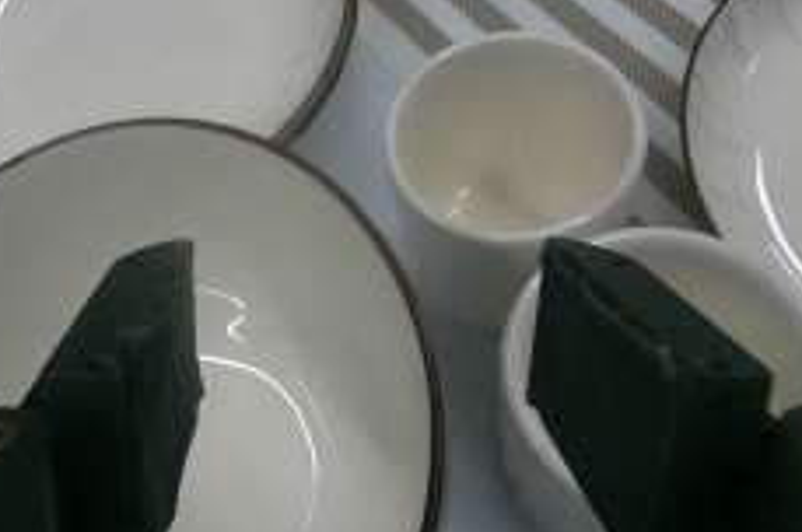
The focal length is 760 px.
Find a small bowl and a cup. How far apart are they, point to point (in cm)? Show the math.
Small bowl: at (737, 295), depth ≈ 16.0 cm
Cup: at (516, 131), depth ≈ 22.0 cm
Difference across the image ≈ 5.3 cm
Depth difference = 22.0 - 16.0 = 6.0 cm
Straight-line distance = sqrt(difference across the image^2 + depth difference^2) = sqrt(5.3^2 + 6.0^2) = 8.0 cm
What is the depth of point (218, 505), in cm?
21.3
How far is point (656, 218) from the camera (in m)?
0.24
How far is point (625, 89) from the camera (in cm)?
18.2
